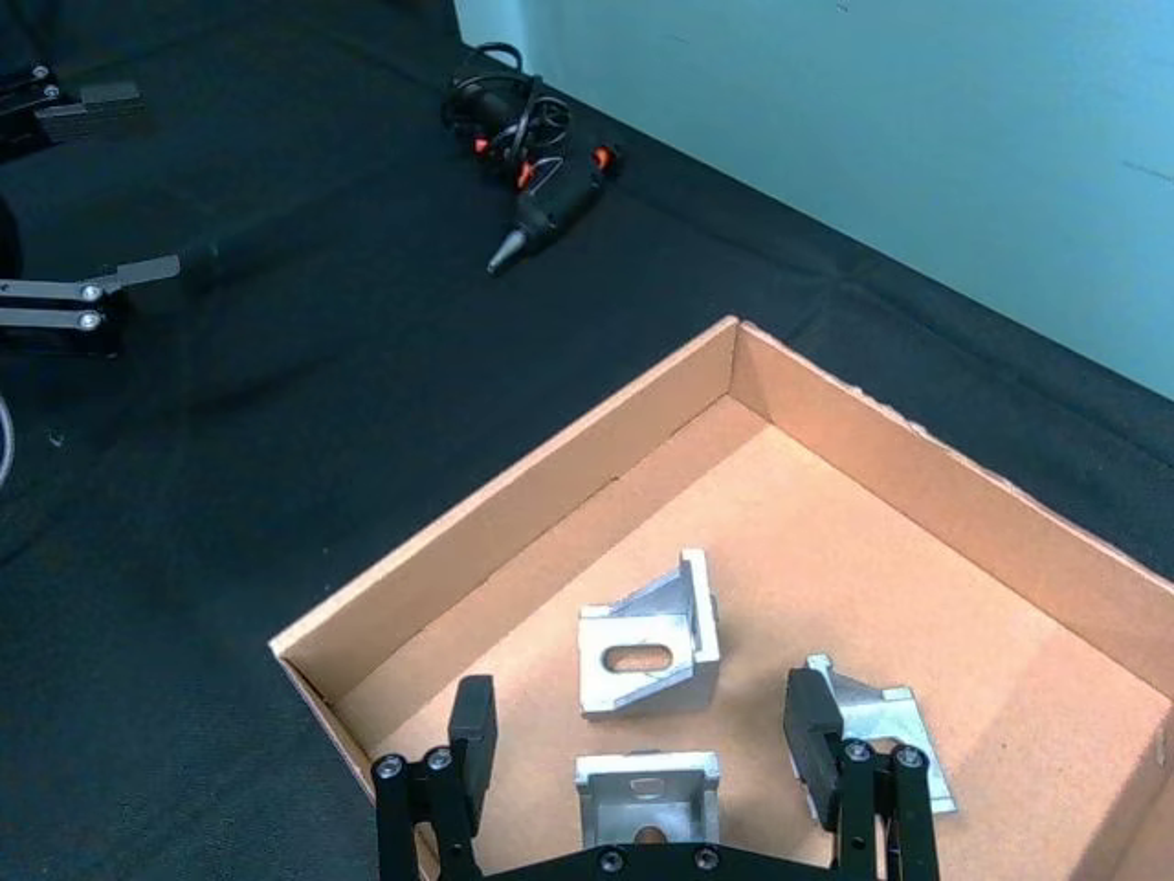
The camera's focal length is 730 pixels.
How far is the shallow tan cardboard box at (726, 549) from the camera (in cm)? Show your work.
Physical size ~ 17.0 cm
Opposite edges: (721, 809), (731, 319)
Size in the image = sqrt((731 - 721)**2 + (809 - 319)**2) = 490 px
Distance from the camera = focal length * physical size / size in the image = 730 * 17.0 / 490 = 25.3 cm
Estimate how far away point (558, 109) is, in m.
0.386
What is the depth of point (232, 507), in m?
0.283
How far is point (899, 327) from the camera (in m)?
0.328
